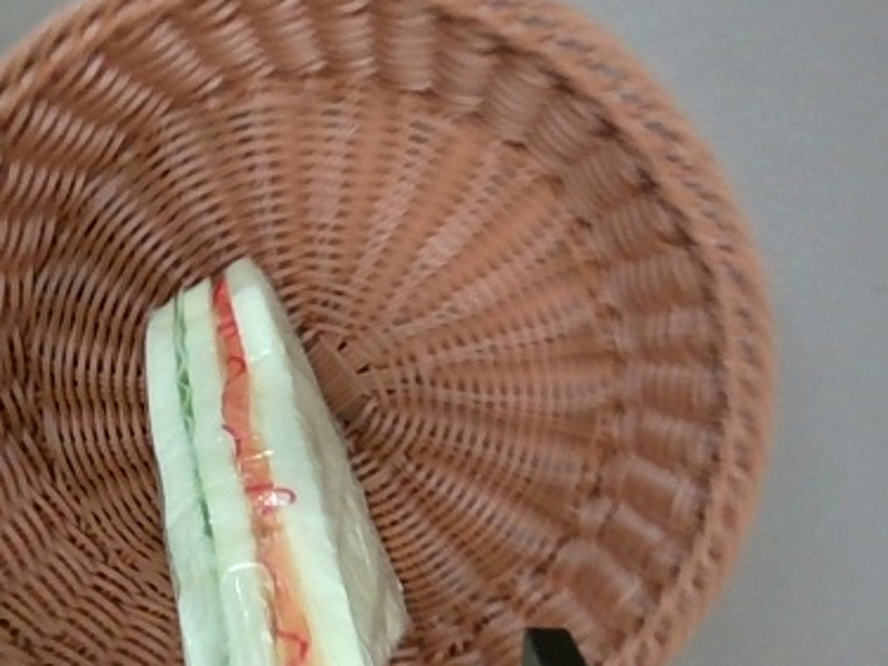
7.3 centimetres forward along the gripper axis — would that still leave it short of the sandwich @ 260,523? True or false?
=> true
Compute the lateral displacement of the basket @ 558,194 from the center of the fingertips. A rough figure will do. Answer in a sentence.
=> It comes to 9 centimetres right.
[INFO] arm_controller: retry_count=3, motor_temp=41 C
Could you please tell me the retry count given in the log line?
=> 3
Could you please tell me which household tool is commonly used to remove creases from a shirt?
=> An iron.
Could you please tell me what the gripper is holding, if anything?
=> Nothing that can be seen.
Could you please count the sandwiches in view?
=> There is one sandwich.
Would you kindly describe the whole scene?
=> A round, reddish-brown wicker basket sits on a plain grey surface, seen from above. Inside it is a wrapped sandwich with white bread and layers of green and red-orange filling. A small dark object pokes in at the bottom edge of the photo.
